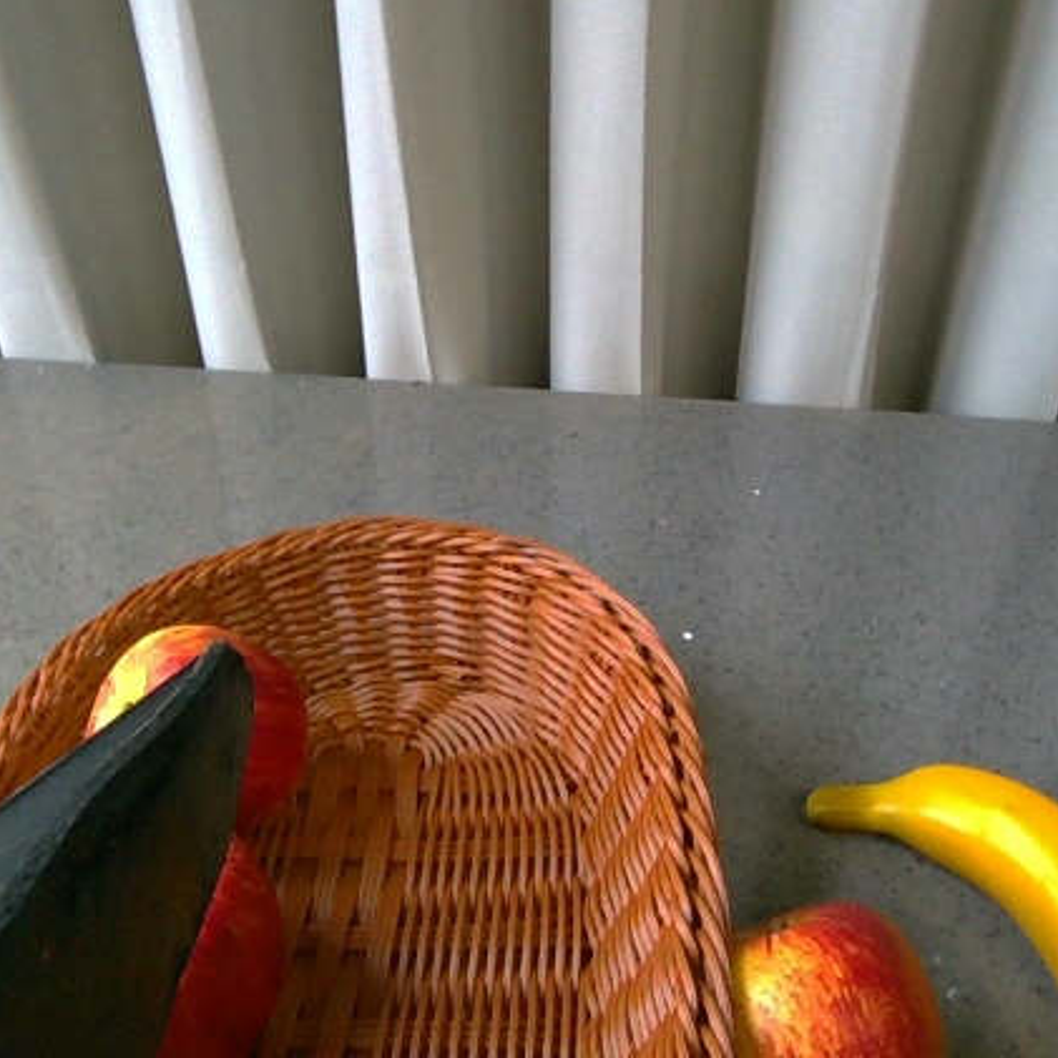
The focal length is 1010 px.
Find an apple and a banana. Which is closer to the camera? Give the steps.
Apple: at (833, 988), depth ≈ 25.5 cm
Banana: at (1021, 880), depth ≈ 33.7 cm
Depths: 25.5 < 33.7
Closer to the camera: apple
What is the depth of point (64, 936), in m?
0.069
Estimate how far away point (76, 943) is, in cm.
7.1
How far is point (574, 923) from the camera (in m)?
0.328
